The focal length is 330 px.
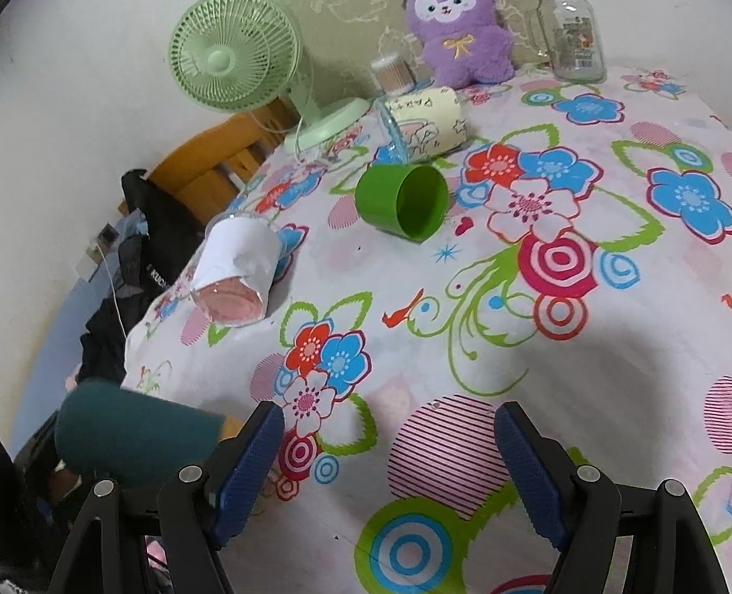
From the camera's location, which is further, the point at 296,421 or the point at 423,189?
the point at 423,189

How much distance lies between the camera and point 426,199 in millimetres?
233

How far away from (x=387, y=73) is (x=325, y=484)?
585 mm

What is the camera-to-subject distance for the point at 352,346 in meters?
0.200

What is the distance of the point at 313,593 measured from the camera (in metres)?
0.113

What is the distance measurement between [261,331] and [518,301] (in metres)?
0.191

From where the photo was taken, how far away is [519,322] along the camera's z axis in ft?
0.515

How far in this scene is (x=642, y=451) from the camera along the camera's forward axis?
89 millimetres

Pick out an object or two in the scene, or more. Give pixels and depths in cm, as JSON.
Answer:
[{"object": "worktop", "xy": [631, 360], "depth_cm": 11.4}]

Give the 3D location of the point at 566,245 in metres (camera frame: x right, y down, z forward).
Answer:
(0.119, -0.033, 0.170)

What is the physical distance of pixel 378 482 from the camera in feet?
0.460

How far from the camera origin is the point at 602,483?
0.186 ft

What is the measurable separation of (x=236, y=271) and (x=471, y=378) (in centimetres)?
17.6

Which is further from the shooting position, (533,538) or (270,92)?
(270,92)

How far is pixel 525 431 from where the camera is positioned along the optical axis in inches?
3.40

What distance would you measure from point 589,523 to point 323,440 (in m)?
0.146

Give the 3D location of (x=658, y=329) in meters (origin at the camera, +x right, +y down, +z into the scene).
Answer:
(0.143, 0.013, 0.113)

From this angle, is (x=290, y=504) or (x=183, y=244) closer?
(x=290, y=504)
